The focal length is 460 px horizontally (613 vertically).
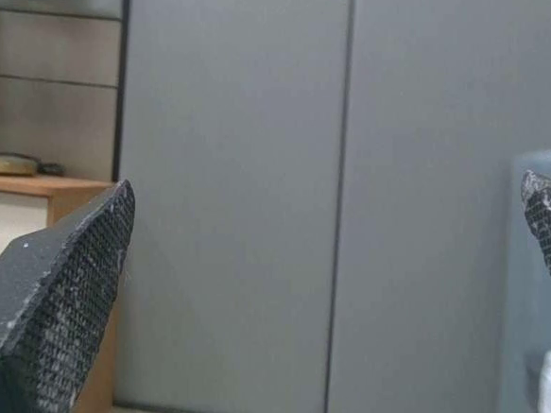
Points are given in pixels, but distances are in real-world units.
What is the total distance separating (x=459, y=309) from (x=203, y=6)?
0.78 metres

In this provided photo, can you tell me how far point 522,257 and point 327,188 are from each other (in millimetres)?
412

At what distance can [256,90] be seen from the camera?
1044 mm

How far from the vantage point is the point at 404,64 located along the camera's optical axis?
1.00 meters

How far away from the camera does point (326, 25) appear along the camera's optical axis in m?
1.01

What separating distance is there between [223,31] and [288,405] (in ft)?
2.23

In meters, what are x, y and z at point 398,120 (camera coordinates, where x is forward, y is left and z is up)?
(1.015, -0.274, 0.145)

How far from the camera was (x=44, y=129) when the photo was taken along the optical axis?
1108 mm

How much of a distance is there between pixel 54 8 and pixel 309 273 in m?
0.76

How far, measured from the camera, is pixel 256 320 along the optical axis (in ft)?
3.62

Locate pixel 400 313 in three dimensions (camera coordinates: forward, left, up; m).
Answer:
(1.062, -0.288, -0.184)

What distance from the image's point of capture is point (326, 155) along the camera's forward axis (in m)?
1.04

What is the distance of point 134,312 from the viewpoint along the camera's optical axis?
1.14 meters

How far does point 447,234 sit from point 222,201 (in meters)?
0.52

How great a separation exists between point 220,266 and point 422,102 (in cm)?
54.3

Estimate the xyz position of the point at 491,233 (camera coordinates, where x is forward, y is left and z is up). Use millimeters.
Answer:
(1018, -485, -45)

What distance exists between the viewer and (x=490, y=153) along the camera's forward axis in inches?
39.37

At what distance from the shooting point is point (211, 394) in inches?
44.78
